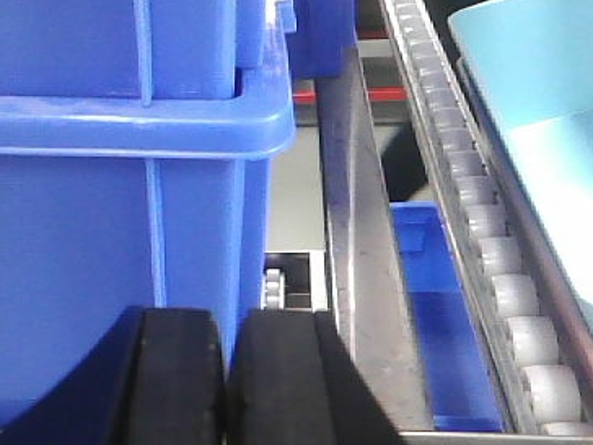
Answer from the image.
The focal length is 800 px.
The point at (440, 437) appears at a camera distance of 35 centimetres.
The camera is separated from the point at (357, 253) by 49 centimetres.
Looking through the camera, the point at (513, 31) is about 57 centimetres away.
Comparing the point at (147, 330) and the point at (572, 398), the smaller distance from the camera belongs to the point at (147, 330).
